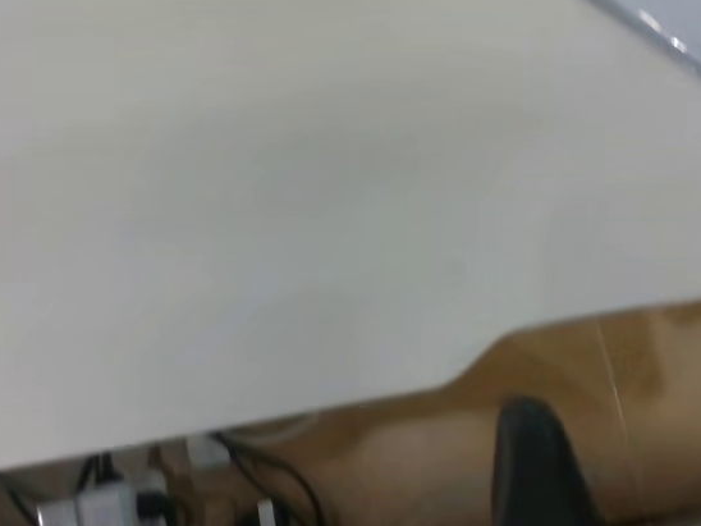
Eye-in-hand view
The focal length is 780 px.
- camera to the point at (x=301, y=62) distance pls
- 48.5 cm
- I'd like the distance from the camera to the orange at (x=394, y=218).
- This image doesn't seem to have an orange in it.
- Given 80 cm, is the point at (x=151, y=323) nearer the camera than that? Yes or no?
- Yes
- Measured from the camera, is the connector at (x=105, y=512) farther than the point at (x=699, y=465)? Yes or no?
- No
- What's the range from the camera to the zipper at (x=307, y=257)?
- I don't see any zipper in this image.
